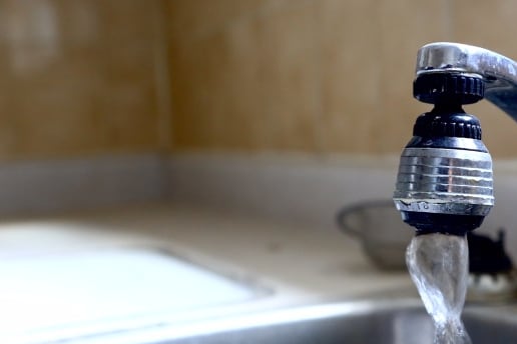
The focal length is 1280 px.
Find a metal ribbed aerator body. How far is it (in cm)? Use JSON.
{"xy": [446, 162], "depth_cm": 50.7}
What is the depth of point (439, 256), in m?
0.536
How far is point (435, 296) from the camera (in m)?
0.560
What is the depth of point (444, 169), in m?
0.506
